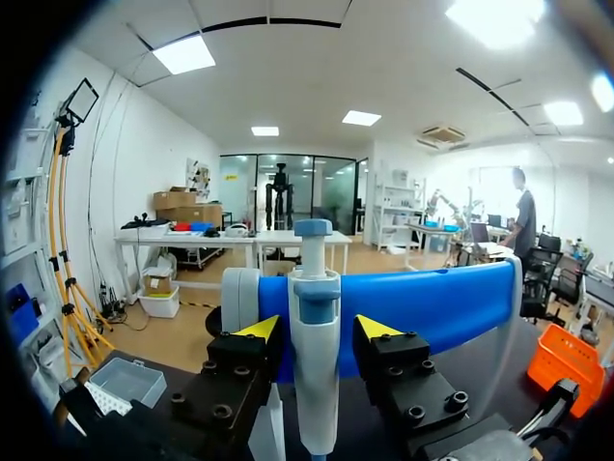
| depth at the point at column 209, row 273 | 269 cm |
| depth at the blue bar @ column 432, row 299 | 12 cm |
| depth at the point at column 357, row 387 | 28 cm |
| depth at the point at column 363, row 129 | 381 cm |
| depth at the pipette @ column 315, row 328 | 8 cm |
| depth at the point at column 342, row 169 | 565 cm |
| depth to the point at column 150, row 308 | 140 cm |
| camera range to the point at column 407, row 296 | 12 cm |
